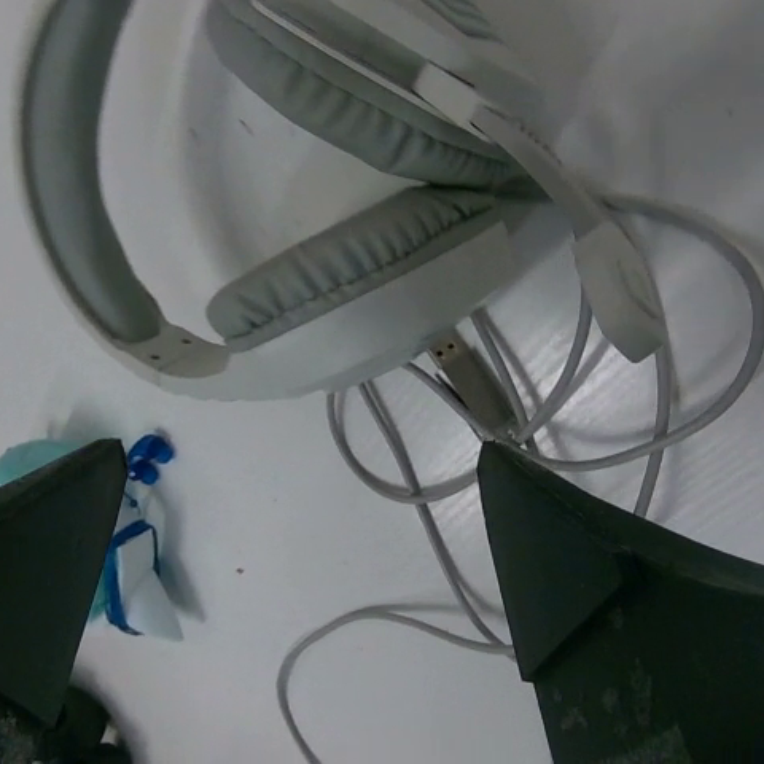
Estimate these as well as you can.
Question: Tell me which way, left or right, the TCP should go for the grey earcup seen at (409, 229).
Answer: Right.

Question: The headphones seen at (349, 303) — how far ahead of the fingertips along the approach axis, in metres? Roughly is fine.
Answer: About 0.06 metres.

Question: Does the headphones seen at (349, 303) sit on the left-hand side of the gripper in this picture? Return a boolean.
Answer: False

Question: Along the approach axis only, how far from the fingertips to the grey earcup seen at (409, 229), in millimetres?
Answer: About 77 millimetres.

